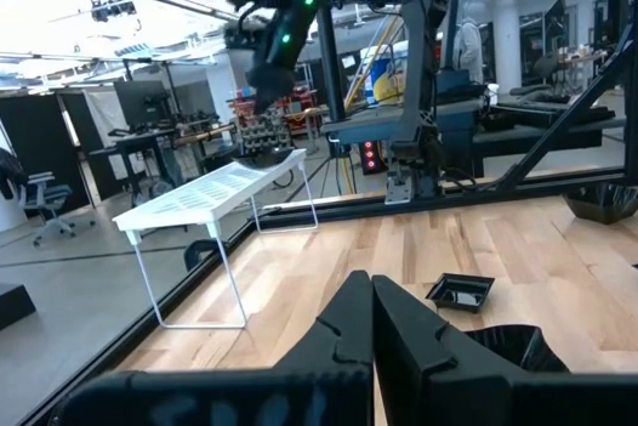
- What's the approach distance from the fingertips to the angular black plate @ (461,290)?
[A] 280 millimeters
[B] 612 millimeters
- [A]
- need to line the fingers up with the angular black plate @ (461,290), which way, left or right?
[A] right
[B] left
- [A]
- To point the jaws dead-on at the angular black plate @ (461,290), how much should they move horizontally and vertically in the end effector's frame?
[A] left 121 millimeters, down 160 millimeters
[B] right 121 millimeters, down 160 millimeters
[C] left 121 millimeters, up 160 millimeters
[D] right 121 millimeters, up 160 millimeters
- [B]
